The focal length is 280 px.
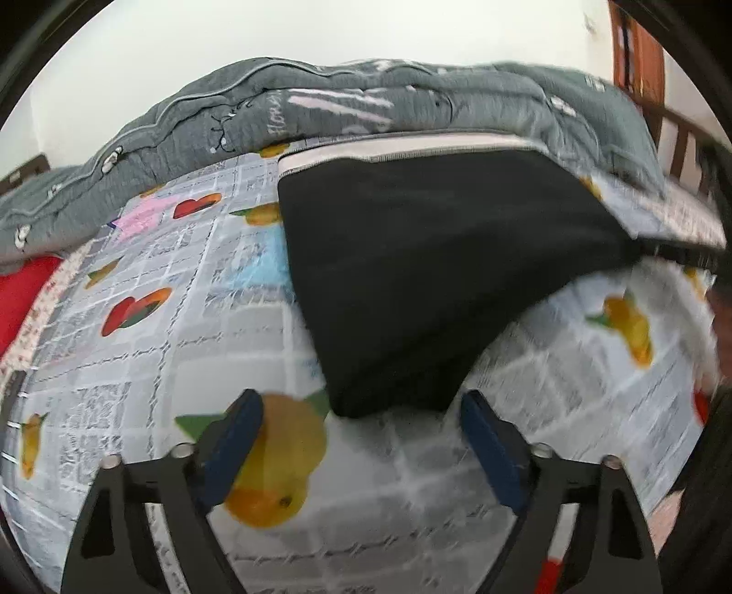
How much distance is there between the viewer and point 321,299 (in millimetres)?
131

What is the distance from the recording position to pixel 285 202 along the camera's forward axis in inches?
8.18

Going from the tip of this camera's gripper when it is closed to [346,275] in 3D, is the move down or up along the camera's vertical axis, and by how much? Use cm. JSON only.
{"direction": "up", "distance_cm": 5.4}

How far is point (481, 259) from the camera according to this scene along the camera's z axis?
0.425 ft

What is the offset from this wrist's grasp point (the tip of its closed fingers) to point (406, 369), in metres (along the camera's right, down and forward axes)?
(0.017, -0.014, -0.024)

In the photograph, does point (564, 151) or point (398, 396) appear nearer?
point (398, 396)

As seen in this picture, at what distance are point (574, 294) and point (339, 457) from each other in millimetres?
164

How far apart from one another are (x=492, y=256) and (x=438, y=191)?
0.09 meters

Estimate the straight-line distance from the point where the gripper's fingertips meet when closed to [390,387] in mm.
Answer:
28

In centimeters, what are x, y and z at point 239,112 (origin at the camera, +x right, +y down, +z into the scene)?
(-21.9, -36.0, 36.6)

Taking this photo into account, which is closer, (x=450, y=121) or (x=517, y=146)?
(x=517, y=146)

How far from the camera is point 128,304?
0.17 m

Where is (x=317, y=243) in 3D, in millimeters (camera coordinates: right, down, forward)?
(-27, -43, 165)

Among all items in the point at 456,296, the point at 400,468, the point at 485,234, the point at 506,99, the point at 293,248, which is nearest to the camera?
the point at 400,468

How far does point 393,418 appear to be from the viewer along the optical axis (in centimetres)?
10.6

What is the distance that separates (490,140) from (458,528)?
1.176 feet

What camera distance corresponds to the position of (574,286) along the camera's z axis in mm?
148

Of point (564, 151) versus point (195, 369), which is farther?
point (564, 151)

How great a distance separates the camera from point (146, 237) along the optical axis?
267mm

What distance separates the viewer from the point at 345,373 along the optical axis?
0.345 feet

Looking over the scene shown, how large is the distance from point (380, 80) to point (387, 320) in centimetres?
49.2

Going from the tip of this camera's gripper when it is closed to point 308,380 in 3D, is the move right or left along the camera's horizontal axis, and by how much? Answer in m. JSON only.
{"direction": "left", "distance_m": 0.023}

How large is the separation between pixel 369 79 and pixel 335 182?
0.35 m

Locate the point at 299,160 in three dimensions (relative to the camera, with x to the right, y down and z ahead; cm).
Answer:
(-6.7, -16.3, 25.8)

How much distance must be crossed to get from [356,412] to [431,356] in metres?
0.04

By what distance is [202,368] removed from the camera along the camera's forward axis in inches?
4.88

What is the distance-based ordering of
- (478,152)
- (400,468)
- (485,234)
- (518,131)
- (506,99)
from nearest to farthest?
(400,468) → (485,234) → (478,152) → (506,99) → (518,131)
